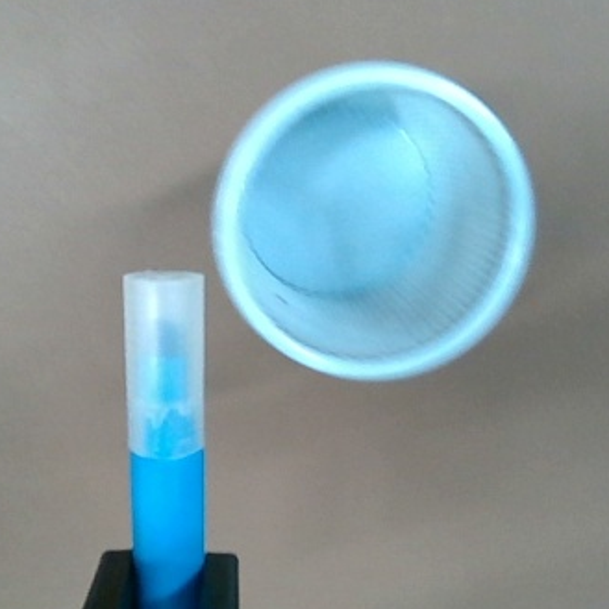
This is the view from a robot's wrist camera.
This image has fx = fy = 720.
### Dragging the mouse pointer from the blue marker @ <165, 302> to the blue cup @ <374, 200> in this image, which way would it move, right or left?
right

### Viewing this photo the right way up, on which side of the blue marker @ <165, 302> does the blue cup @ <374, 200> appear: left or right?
right

